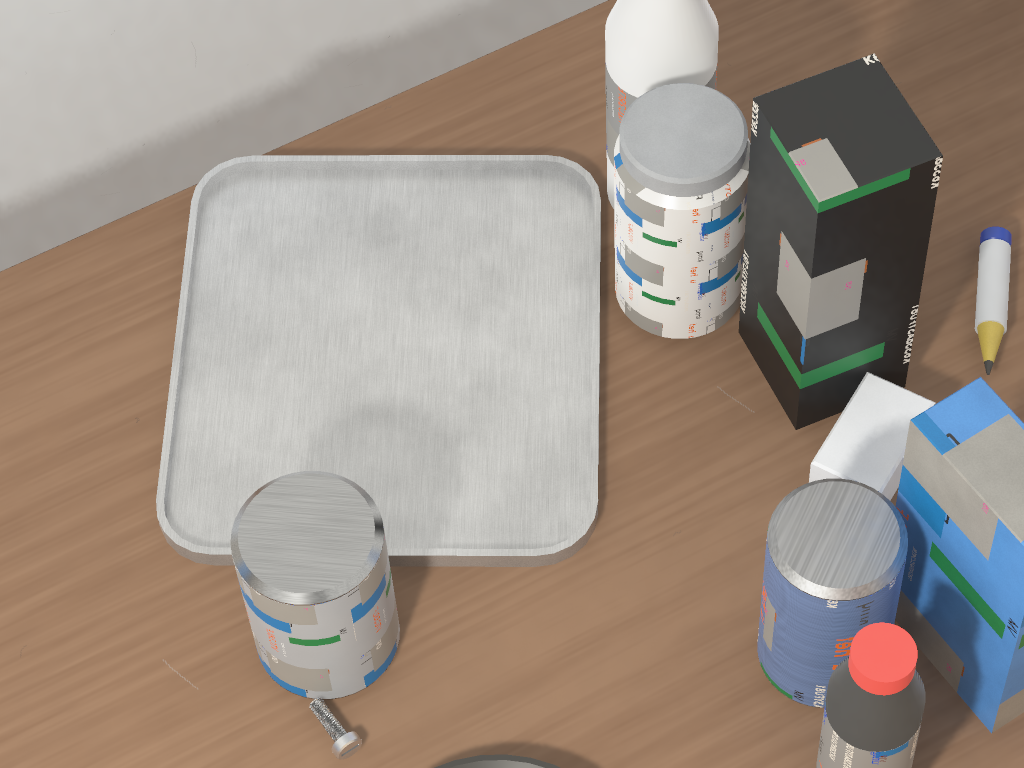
Work out how far the can at <826, 581> is from the camera's viewpoint. Report lengths in m. 1.20 metres.
Which is farther from the spot the photo was taken from, the tray at <392, 351> or the bottle at <873, 703>? The tray.
Roughly how much farther back than the jar at <680, 210> is the spot at pixel <563, 79> in m? 0.21 metres.
